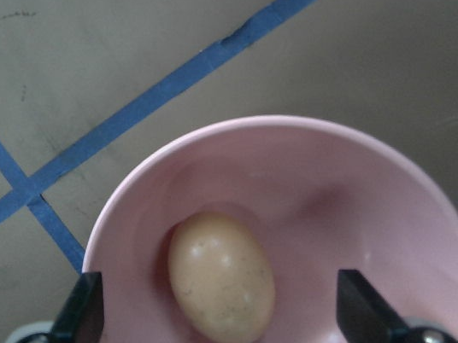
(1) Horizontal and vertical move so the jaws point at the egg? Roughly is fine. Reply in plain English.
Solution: 2 mm to the right and 4 mm up.
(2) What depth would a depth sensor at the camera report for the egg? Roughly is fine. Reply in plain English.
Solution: Estimated at 158 mm.
